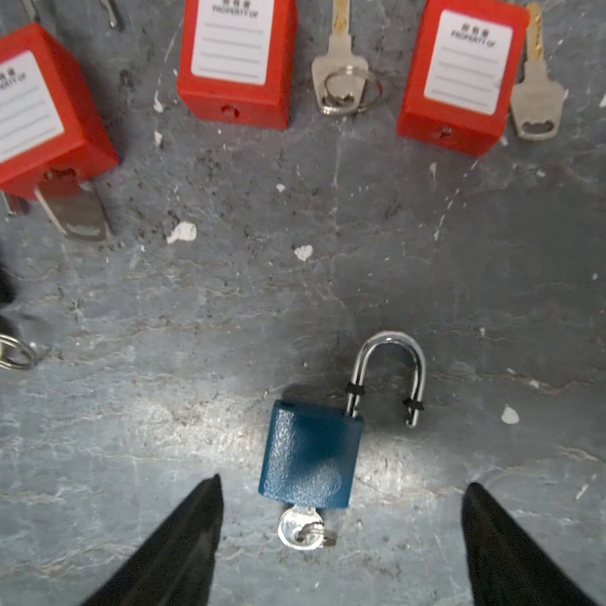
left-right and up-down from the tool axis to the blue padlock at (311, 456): left by 1.1 centimeters; down by 2.4 centimeters
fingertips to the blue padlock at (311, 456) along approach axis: 3.3 centimeters
